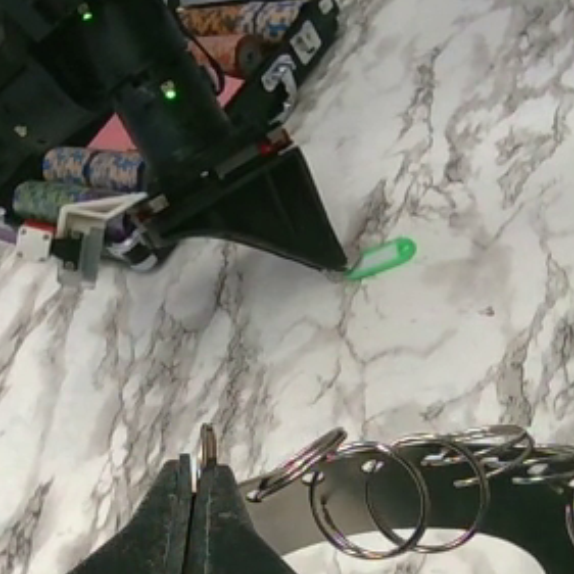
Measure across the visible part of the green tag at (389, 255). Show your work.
True span ≈ 4.6 cm
Opposite edges: (347, 272), (415, 245)
Apparent span = √((415 − 347)² + (272 − 245)²) = 73 px
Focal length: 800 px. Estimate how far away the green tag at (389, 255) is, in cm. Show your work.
Depth = focal length × true span ÷ apparent span = 800 × 4.6 ÷ 73 = 50.4 cm
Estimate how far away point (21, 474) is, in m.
0.561
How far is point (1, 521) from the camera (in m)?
0.543
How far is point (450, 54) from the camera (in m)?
0.602
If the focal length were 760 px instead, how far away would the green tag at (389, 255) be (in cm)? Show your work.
Depth = focal length × true span ÷ apparent span = 760 × 4.6 ÷ 73 = 47.9 cm
